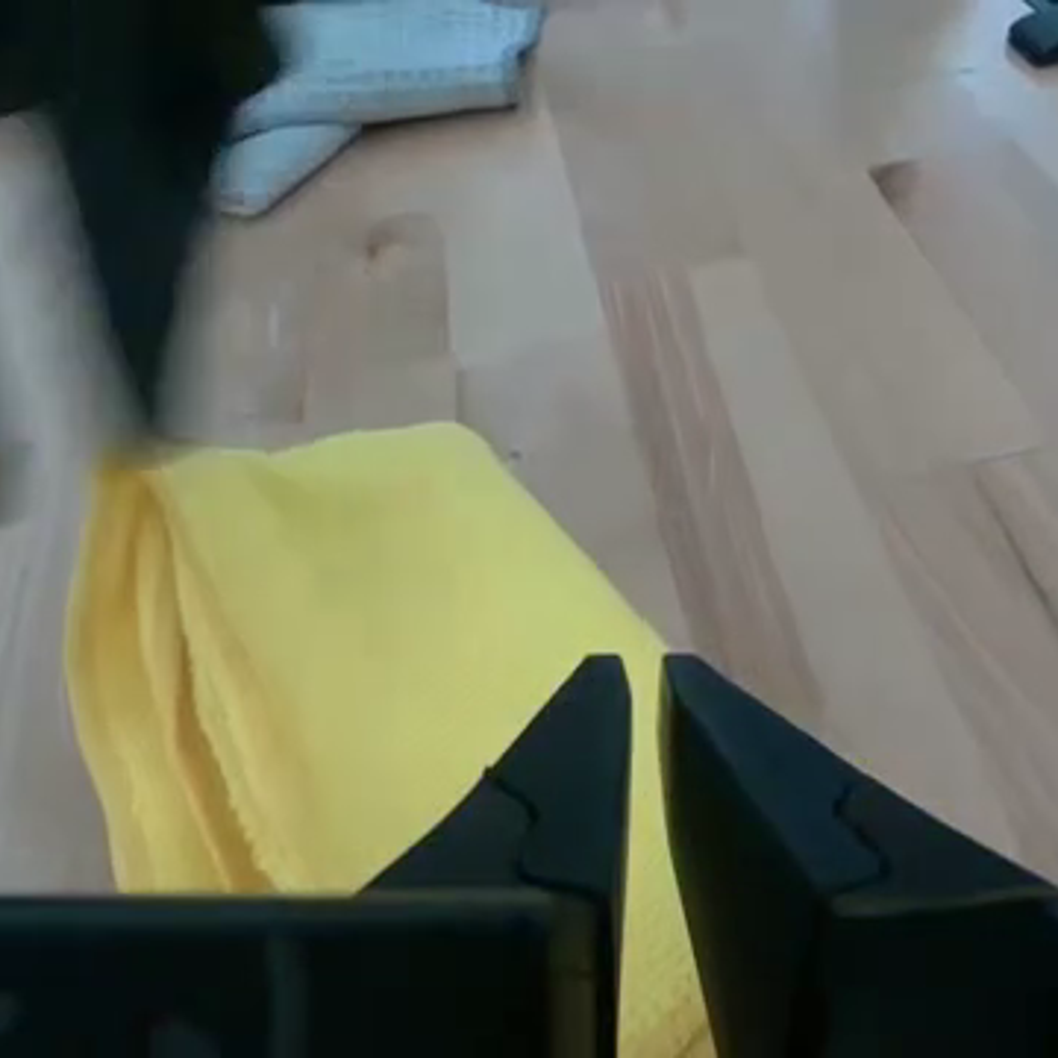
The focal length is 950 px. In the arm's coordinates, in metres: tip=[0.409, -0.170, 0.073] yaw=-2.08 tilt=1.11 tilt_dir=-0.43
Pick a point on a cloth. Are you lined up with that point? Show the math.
Cloth: at (345, 606)
Spot straight below the gripper: (690, 951)
Error right in the image ≈ -0.064 m
Error up in the image ≈ 0.066 m
Image right, in the arm's axes = (cos(yaw), sin(yaw)) = (cos(-2.08), sin(-2.08)) = (-0.487, -0.873)
Image up, in the arm's axes = (-sin(yaw), cos(yaw)) = (0.873, -0.487)
Move = error right · image right + error up · image up = -0.064 · (-0.487, -0.873) + 0.066 · (0.873, -0.487) = (0.089, 0.024) m
New position = tip + move = (0.409, -0.170) + (0.089, 0.024) = (0.498, -0.146) m
Length of the move = √(0.089² + 0.024²) = 0.092 m
Lined up (within 0.02 m)? 0.092 ≥ 0.02, so no
